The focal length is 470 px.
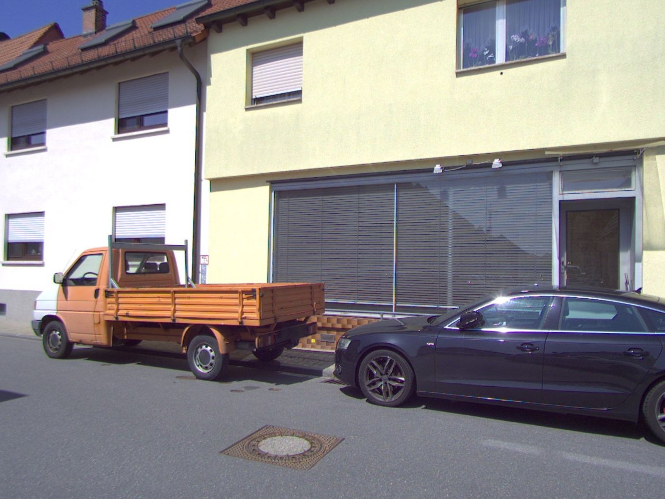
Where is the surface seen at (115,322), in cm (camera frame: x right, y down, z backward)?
(-358, 116, -759)

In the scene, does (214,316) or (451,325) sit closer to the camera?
(451,325)

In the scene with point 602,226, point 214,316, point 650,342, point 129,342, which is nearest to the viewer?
point 650,342

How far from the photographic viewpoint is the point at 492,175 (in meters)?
8.05

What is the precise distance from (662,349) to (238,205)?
25.0 feet

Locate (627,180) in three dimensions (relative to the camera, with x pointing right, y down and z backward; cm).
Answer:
(434, -98, -715)

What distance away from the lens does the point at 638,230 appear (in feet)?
22.8

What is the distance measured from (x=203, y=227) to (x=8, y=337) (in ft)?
15.8

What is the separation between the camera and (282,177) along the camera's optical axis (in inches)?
372

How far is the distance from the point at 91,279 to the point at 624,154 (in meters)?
8.58

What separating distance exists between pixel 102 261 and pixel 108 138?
5267mm

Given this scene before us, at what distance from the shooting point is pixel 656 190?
6.93 meters

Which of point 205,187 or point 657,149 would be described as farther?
point 205,187

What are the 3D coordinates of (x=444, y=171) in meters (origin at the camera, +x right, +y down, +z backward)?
(1.91, -1.29, -8.22)

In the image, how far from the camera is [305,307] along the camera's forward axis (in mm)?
7241

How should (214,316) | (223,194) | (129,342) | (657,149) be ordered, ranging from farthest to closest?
(223,194)
(129,342)
(657,149)
(214,316)

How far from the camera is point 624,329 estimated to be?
15.0 feet

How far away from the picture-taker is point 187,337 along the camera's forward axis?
6777mm

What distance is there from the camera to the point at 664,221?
22.5ft

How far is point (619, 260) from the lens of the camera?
758 centimetres

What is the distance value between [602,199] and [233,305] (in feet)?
19.7

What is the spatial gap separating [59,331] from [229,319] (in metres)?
3.66

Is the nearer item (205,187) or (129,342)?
(129,342)
